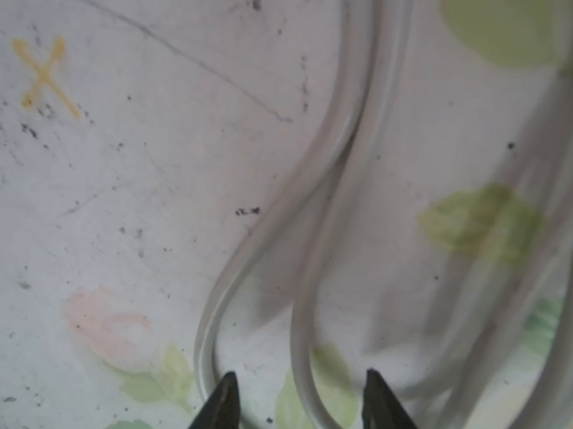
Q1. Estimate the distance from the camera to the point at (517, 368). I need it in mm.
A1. ~94 millimetres

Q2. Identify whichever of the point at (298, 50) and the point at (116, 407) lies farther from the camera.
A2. the point at (116, 407)

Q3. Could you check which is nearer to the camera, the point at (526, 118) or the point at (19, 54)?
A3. the point at (526, 118)

